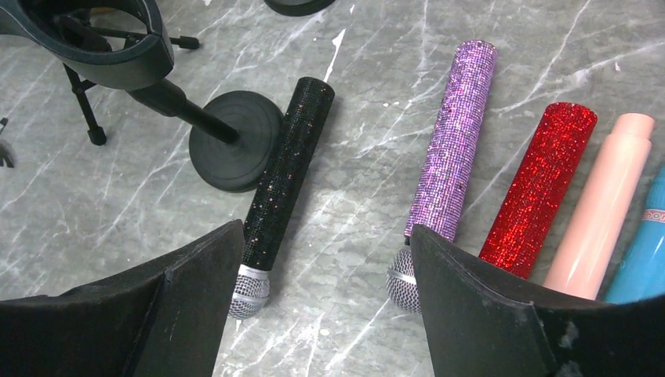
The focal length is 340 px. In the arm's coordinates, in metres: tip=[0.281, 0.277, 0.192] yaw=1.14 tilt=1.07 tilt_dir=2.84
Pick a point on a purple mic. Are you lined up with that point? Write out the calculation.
Purple mic: at (454, 141)
Going straight down, the gripper lands at: (379, 241)
Error right in the picture ≈ 0.069 m
Error up in the picture ≈ 0.080 m
Picture right, in the arm's axes = (cos(yaw), sin(yaw)) = (cos(1.14), sin(1.14)) = (0.418, 0.909)
Picture up, in the arm's axes = (-sin(yaw), cos(yaw)) = (-0.909, 0.418)
Move = error right · picture right + error up · picture up = 0.069 · (0.418, 0.909) + 0.080 · (-0.909, 0.418) = (-0.044, 0.096) m
New position = tip + move = (0.281, 0.277) + (-0.044, 0.096) = (0.237, 0.373) m
Distance to move = √((-0.044)² + 0.096²) = 0.106 m
Lined up (within 0.02 m)? 0.106 ≥ 0.02, so no
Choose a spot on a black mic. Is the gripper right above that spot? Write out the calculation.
Black mic: at (286, 165)
Going straight down, the gripper lands at: (379, 241)
Error right in the picture ≈ -0.079 m
Error up in the picture ≈ 0.069 m
Picture right, in the arm's axes = (cos(yaw), sin(yaw)) = (cos(1.14), sin(1.14)) = (0.418, 0.909)
Picture up, in the arm's axes = (-sin(yaw), cos(yaw)) = (-0.909, 0.418)
Move = error right · picture right + error up · picture up = -0.079 · (0.418, 0.909) + 0.069 · (-0.909, 0.418) = (-0.096, -0.043) m
New position = tip + move = (0.281, 0.277) + (-0.096, -0.043) = (0.185, 0.234) m
Distance to move = √((-0.096)² + (-0.043)²) = 0.105 m
Lined up (within 0.02 m)? 0.105 ≥ 0.02, so no
